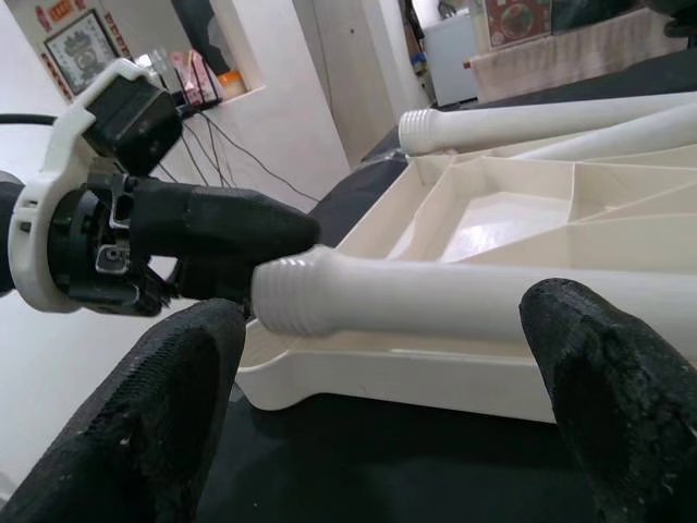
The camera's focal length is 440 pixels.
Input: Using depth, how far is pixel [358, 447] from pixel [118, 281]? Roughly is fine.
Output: 15 cm
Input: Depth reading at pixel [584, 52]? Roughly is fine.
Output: 118 cm
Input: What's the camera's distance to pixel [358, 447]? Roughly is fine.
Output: 24 cm
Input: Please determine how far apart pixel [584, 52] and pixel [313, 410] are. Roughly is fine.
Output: 129 cm
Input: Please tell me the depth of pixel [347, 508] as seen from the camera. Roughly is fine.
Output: 21 cm
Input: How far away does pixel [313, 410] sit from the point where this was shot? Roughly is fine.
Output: 27 cm
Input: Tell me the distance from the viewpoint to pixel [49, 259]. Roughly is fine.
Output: 18 cm
